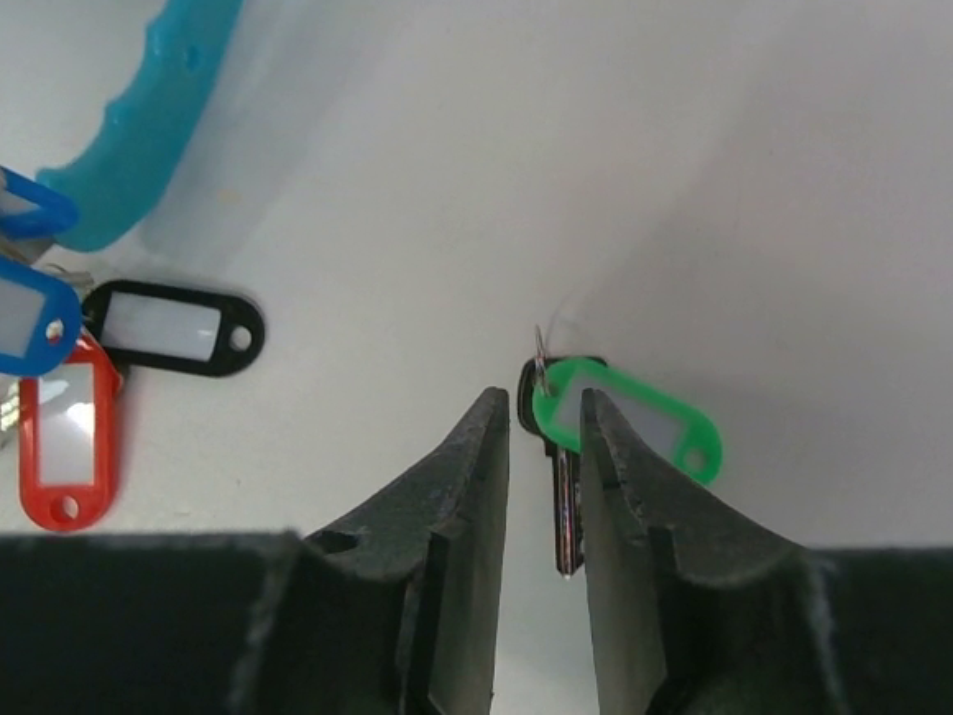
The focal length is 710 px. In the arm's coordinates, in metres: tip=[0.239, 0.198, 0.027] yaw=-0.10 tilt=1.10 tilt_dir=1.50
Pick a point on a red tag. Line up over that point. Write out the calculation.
Red tag: at (68, 444)
Spot straight below the gripper: (549, 412)
Error right in the image ≈ -0.121 m
Error up in the image ≈ -0.008 m
Image right, in the arm's axes = (cos(yaw), sin(yaw)) = (cos(-0.10), sin(-0.10)) = (0.995, -0.100)
Image up, in the arm's axes = (-sin(yaw), cos(yaw)) = (0.100, 0.995)
Move = error right × image right + error up × image up = -0.121 × (0.995, -0.100) + (-0.008) × (0.100, 0.995) = (-0.121, 0.004) m
Target = tip + move = (0.239, 0.198) + (-0.121, 0.004) = (0.118, 0.202) m
Length of the move = √((-0.121)² + 0.004²) = 0.121 m
Lined up to begin with (within 0.02 m)? 0.121 ≥ 0.02, so no
